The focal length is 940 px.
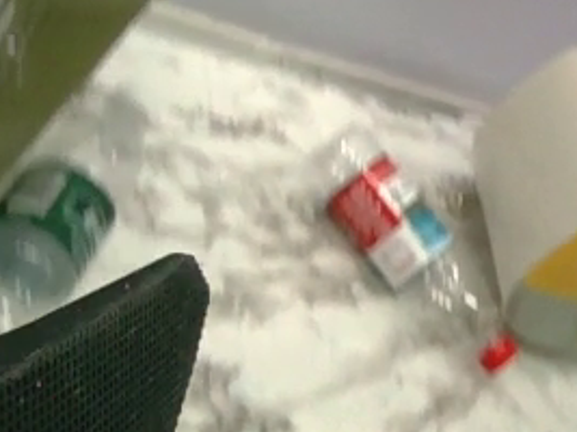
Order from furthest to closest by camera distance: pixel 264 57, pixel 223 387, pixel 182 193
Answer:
pixel 264 57, pixel 182 193, pixel 223 387

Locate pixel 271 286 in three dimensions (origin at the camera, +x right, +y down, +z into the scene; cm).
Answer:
(-0.9, 5.0, 70.9)

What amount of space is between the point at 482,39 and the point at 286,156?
25.2 cm

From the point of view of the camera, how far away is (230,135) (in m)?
0.767

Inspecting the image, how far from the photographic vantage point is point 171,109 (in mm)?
752

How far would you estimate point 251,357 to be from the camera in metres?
0.670

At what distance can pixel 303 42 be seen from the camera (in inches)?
34.34

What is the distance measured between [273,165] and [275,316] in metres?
0.137

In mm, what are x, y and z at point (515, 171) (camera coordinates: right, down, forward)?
(185, -36, 752)

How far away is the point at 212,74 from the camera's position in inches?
31.23

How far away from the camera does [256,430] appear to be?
2.105 feet

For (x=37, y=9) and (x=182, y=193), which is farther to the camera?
(x=182, y=193)

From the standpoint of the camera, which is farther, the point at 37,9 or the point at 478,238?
the point at 478,238

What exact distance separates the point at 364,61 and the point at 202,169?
0.246 meters

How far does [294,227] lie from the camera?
29.59 inches

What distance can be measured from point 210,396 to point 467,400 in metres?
0.222

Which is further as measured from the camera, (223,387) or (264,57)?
(264,57)

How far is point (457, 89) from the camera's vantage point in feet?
3.160

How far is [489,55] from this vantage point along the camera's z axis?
91.9 centimetres

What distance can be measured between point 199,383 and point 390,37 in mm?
394

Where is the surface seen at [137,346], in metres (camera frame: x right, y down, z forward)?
(-0.019, 0.017, 0.133)

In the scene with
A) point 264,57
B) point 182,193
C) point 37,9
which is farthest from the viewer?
point 264,57

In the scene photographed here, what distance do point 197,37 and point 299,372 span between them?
0.980ft
